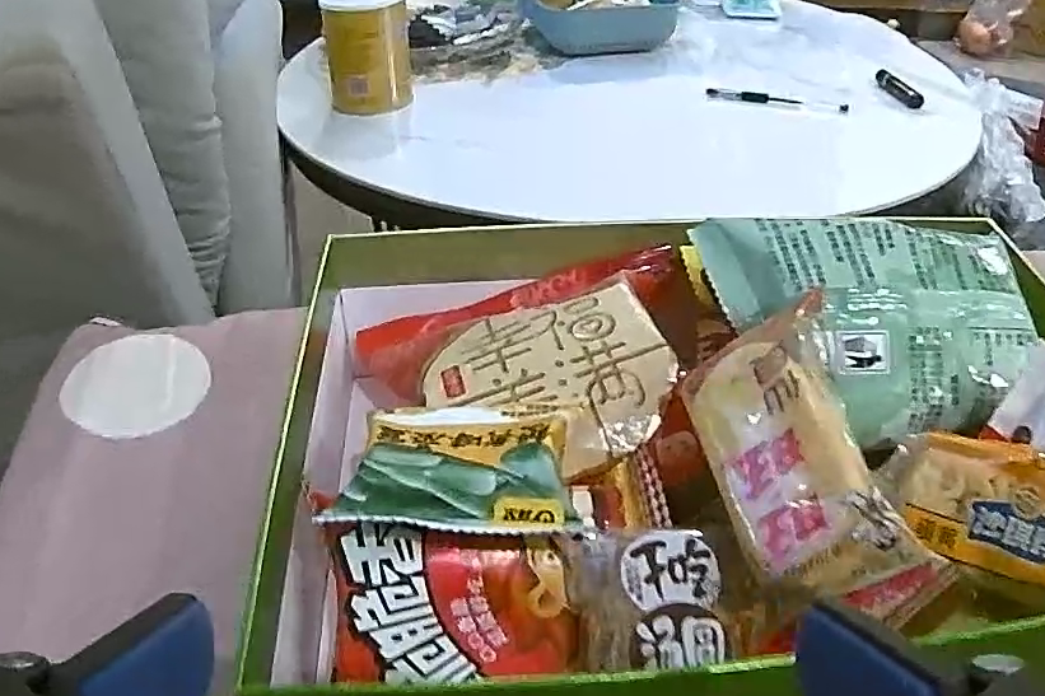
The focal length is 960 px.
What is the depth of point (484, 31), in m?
1.02
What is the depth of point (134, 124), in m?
0.50
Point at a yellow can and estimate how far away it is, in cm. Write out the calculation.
Position in the image: (360, 17)
Edge pixels: (327, 52), (408, 44)
Size in pixels = sqrt((408 - 327)**2 + (52 - 44)**2) = 81 px
Real size ~ 7.9 cm
Distance = focal length * real size / size in pixels = 960 * 7.9 / 81 = 93.6 cm
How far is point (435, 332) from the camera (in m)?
0.35
